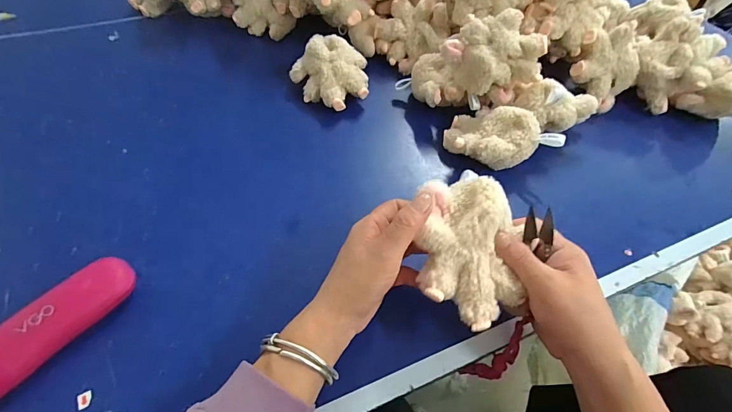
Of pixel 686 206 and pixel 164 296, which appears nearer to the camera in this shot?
pixel 164 296

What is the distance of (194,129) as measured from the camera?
0.515 meters

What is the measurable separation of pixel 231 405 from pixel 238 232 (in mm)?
205

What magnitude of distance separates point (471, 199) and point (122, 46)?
66.1 centimetres

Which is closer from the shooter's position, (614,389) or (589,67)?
(614,389)

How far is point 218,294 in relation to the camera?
1.218 ft

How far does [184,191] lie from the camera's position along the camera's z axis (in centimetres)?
45.0

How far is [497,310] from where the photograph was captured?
0.968 feet

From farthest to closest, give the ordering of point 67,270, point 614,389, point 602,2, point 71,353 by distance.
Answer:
1. point 602,2
2. point 67,270
3. point 71,353
4. point 614,389

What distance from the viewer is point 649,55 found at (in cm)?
52.6

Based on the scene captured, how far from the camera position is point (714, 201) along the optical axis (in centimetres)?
45.6

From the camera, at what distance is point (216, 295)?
0.371 metres

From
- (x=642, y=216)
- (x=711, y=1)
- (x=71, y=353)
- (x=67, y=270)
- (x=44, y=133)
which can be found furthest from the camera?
(x=711, y=1)

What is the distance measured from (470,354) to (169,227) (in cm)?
35.1

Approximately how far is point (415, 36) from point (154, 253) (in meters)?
0.480

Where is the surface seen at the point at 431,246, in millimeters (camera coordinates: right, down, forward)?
(54, 34, 304)

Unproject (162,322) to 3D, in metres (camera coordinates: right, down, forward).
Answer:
(-0.195, 0.111, 0.347)

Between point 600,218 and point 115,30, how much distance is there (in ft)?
2.720

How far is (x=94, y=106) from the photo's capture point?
1.772 feet

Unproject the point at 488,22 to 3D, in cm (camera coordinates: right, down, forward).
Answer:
(15.7, -23.5, 46.5)

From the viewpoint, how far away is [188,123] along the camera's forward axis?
523mm

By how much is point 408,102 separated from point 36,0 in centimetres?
77.1

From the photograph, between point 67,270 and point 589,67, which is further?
point 589,67
